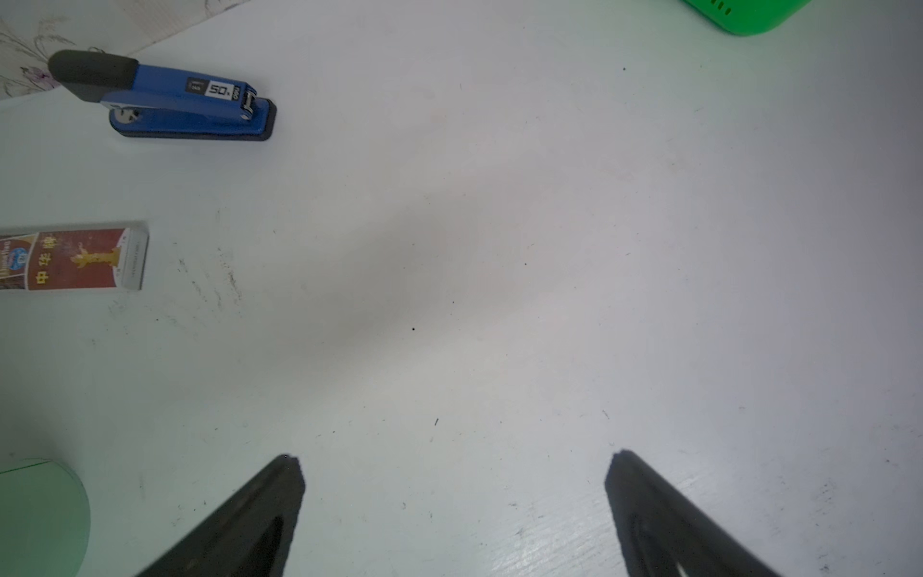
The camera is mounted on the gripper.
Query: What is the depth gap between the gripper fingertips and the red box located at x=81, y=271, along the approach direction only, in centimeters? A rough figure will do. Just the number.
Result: 18
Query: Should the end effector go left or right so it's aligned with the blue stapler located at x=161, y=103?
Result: left
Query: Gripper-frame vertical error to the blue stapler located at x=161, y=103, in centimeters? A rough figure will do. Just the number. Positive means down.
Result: -9
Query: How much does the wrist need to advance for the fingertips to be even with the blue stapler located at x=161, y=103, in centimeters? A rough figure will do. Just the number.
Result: 24
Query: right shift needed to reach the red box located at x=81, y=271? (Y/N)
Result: N
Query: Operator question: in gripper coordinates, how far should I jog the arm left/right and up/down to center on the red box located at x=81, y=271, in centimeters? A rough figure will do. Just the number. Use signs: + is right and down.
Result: [-31, 2]
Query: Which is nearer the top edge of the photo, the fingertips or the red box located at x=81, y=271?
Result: the red box located at x=81, y=271
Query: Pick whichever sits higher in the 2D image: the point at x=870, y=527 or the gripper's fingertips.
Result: the gripper's fingertips
